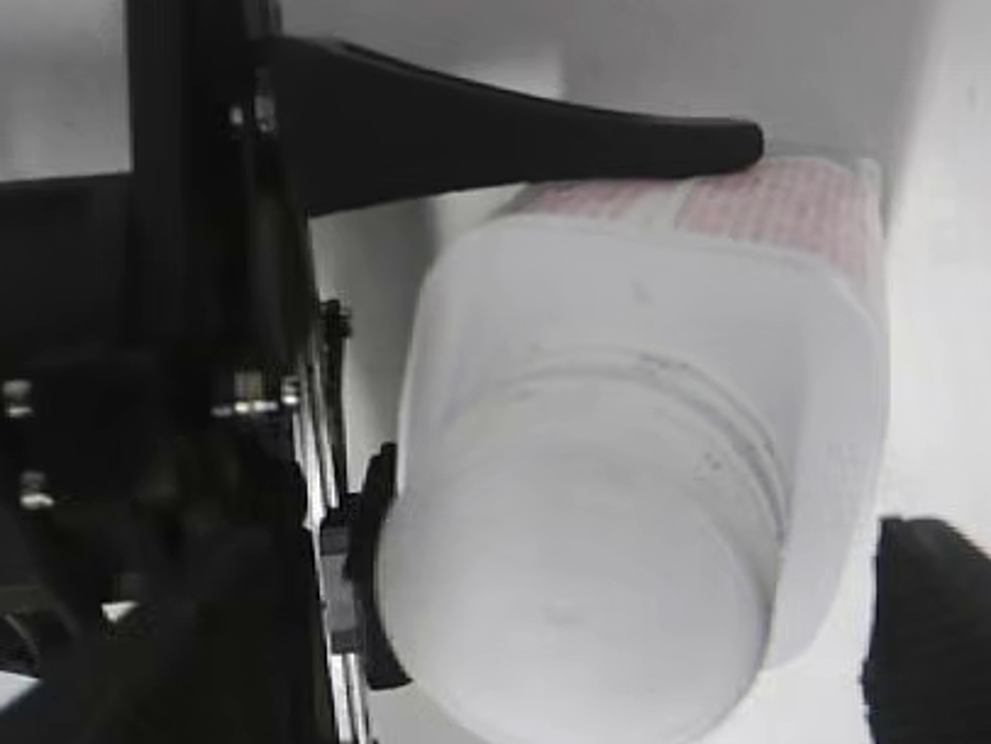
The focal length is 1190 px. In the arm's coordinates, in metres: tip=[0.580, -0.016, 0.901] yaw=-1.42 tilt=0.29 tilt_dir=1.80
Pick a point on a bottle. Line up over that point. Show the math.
Bottle: at (784, 306)
Going straight down, the gripper lands at: (579, 611)
Offset right in the image ≈ 0.015 m
Offset up in the image ≈ 0.025 m
Image right, in the arm's axes = (cos(yaw), sin(yaw)) = (cos(-1.42), sin(-1.42)) = (0.150, -0.989)
Image up, in the arm's axes = (-sin(yaw), cos(yaw)) = (0.989, 0.150)
Move = offset right × image right + offset up × image up = 0.015 × (0.150, -0.989) + 0.025 × (0.989, 0.150) = (0.027, -0.011) m
New position = tip + move = (0.580, -0.016) + (0.027, -0.011) = (0.607, -0.027) m
Length of the move = √(0.027² + (-0.011)²) = 0.029 m
Lined up before the move (within 0.02 m)? 0.029 ≥ 0.02, so no
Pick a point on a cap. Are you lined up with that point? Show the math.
Cap: at (572, 586)
Going straight down, the gripper lands at: (579, 611)
Offset right in the image ≈ 0.001 m
Offset up in the image ≈ 0.009 m
Image right, in the arm's axes = (cos(yaw), sin(yaw)) = (cos(-1.42), sin(-1.42)) = (0.150, -0.989)
Image up, in the arm's axes = (-sin(yaw), cos(yaw)) = (0.989, 0.150)
Move = offset right × image right + offset up × image up = 0.001 × (0.150, -0.989) + 0.009 × (0.989, 0.150) = (0.009, 0.000) m
New position = tip + move = (0.580, -0.016) + (0.009, 0.000) = (0.589, -0.016) m
Length of the move = √(0.009² + 0.000²) = 0.009 m
Lined up (within 0.02 m)? 0.009 < 0.02, so yes
